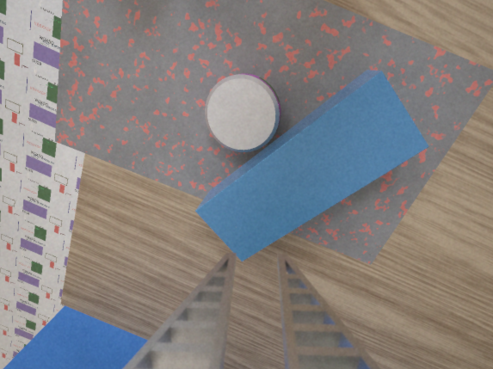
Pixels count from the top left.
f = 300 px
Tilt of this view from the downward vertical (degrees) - 23 degrees
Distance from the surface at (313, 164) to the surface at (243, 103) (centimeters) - 10 centimeters
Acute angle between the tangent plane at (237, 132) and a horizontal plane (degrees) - 0 degrees
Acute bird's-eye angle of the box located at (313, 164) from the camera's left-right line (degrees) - 40 degrees
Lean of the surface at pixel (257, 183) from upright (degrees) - 90 degrees
